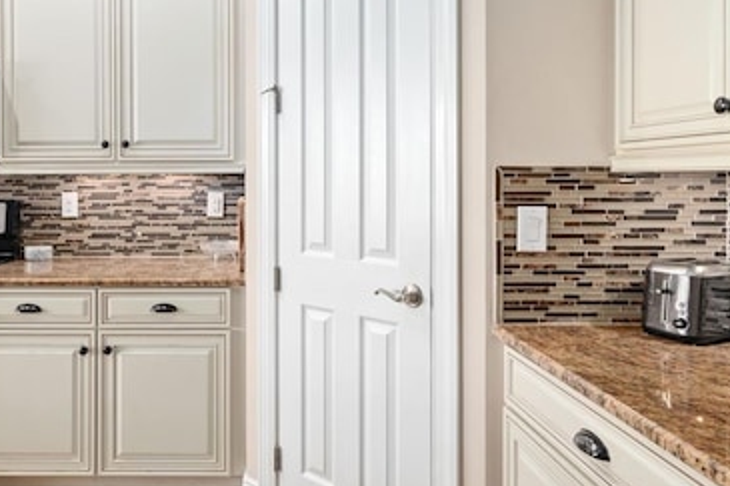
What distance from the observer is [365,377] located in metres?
2.51

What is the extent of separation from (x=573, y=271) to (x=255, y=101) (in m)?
1.35

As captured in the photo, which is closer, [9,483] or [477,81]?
[477,81]

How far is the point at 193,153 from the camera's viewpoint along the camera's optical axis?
3.28 metres

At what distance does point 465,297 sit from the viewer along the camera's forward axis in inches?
85.9

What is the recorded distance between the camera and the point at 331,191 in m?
2.58

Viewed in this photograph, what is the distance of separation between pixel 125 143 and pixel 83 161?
20 cm

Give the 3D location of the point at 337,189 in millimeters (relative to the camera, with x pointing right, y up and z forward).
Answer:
(-96, 180, 2548)

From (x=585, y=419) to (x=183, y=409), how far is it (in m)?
1.90

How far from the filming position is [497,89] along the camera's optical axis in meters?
2.05

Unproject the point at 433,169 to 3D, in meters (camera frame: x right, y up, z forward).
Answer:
(0.19, 0.21, 2.24)

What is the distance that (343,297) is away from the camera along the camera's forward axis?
2.55 metres

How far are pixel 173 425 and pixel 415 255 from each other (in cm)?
135

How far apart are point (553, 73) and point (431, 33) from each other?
37 centimetres

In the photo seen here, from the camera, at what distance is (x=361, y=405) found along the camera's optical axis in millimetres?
2536

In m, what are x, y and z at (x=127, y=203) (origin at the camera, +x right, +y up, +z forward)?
(-1.13, 0.19, 3.55)

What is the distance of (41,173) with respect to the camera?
323 cm

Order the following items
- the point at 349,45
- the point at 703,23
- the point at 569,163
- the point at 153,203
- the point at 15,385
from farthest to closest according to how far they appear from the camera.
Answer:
the point at 153,203
the point at 15,385
the point at 349,45
the point at 569,163
the point at 703,23

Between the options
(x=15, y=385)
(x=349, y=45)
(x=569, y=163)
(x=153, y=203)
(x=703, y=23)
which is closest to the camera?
(x=703, y=23)

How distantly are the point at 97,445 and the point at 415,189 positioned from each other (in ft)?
5.57

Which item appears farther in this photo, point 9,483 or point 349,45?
point 9,483

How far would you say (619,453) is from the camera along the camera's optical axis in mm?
1417
